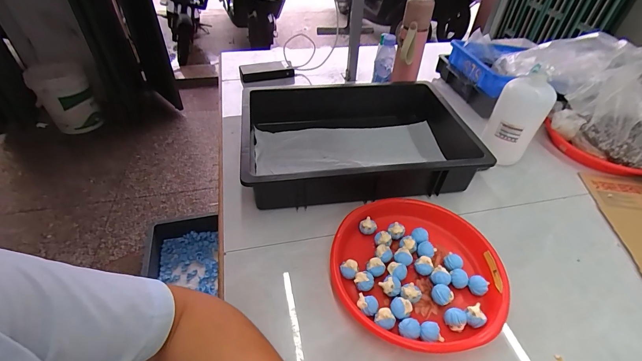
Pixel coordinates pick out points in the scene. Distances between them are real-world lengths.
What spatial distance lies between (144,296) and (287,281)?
198 millimetres

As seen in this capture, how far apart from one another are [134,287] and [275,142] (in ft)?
1.380

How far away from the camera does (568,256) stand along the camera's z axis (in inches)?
20.79

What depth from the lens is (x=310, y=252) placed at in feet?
1.709

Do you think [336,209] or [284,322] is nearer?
[284,322]

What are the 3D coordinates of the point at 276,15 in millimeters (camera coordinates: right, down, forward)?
(-339, -1259, 2423)

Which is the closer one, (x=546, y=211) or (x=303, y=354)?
(x=303, y=354)

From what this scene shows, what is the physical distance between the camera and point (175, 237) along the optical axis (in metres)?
1.326

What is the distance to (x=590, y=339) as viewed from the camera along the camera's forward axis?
17.21 inches

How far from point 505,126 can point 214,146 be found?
4.877 feet

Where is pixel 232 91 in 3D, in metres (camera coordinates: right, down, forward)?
(-0.250, -0.252, 0.898)

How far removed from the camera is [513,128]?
2.061 feet

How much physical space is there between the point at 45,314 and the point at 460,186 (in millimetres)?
622

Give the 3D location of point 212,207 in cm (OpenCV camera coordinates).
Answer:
(-50.4, 12.4, 147.4)

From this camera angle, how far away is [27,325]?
0.777 feet

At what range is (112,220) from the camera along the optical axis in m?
1.407

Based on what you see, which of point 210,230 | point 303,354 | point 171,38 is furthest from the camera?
point 171,38

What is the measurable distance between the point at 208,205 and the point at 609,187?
139.3cm

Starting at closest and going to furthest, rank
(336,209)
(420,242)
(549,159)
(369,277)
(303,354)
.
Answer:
(303,354), (369,277), (420,242), (336,209), (549,159)

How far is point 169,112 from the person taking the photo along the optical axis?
6.622ft

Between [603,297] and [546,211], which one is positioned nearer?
[603,297]

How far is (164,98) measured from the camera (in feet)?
6.652

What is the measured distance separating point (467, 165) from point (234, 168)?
0.444m
